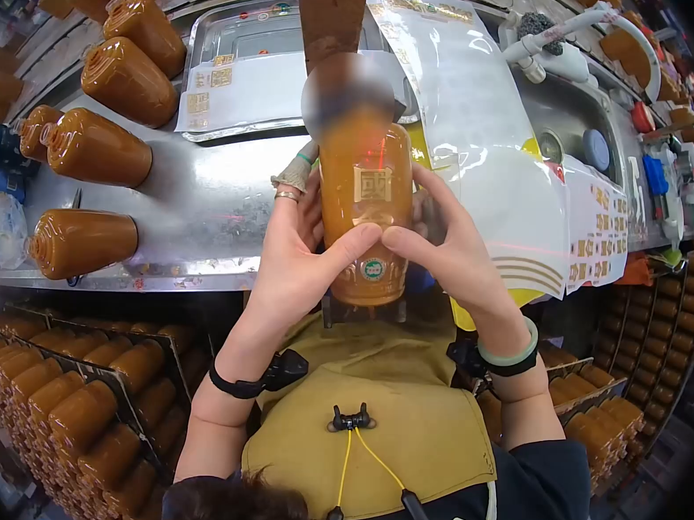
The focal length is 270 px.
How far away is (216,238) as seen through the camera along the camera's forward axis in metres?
0.332

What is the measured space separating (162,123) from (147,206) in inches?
5.11

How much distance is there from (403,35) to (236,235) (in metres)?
0.374

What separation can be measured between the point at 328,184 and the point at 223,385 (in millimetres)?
238

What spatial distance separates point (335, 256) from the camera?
0.678ft

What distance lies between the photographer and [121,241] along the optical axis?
304mm

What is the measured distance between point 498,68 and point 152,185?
0.583 meters

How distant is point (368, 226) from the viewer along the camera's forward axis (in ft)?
0.694

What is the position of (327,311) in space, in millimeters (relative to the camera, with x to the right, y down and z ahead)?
(-22, 61, 316)

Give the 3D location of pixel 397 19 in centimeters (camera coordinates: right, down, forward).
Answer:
(8.2, -35.6, 28.1)

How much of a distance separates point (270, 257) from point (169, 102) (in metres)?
0.307

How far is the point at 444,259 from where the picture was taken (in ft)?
0.692

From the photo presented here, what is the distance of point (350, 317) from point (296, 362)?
0.299 feet

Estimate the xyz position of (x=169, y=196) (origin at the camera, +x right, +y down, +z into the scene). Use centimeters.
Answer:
(-25.5, -9.1, 32.5)

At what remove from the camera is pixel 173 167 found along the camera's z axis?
32.0 centimetres

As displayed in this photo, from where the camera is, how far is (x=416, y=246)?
21.4 centimetres

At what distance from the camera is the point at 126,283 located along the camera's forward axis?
323mm

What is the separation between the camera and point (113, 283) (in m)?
0.320
